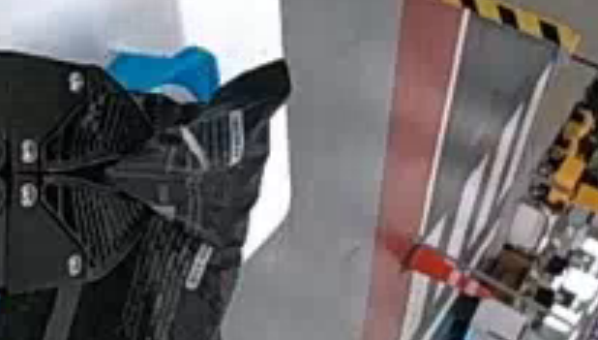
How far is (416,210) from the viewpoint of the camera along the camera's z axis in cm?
468.4

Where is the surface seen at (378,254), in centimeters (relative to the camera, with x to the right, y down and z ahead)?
(56.6, 59.1, 437.5)

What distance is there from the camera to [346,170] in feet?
10.759

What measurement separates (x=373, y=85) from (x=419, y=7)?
46.3cm

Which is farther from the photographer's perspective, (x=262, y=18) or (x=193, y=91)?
(x=262, y=18)

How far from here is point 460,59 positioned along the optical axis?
13.100 ft

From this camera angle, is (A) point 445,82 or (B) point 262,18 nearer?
(B) point 262,18

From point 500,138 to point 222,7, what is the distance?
18.925 feet

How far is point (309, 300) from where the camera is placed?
3667 millimetres

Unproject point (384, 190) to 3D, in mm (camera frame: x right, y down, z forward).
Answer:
(543, 128, 3912)

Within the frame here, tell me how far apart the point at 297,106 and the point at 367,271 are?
207.4cm

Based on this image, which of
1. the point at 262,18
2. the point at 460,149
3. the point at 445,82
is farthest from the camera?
the point at 460,149

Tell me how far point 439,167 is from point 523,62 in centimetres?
158.0

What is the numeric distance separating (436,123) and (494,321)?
14.081ft

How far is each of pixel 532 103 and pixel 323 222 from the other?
13.765 ft

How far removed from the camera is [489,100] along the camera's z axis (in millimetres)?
5035

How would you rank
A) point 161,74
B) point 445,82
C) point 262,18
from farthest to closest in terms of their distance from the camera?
point 445,82, point 262,18, point 161,74

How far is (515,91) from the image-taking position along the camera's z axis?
18.707 feet

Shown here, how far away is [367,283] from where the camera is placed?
174.98 inches

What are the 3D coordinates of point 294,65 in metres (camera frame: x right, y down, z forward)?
(-0.011, -0.394, 2.382)

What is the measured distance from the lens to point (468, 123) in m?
4.862

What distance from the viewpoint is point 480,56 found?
4.305 meters

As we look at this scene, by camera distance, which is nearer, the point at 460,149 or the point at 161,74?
the point at 161,74
